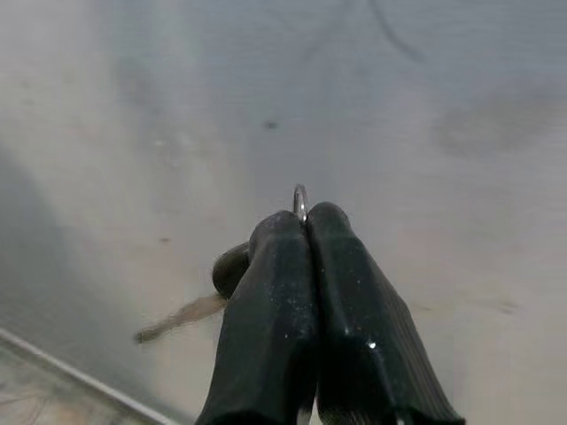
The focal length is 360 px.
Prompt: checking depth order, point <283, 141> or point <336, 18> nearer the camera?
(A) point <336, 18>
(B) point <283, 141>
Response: A

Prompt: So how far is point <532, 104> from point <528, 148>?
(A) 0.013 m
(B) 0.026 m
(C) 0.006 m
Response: B

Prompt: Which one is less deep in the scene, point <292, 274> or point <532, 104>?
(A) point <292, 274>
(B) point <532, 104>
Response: A

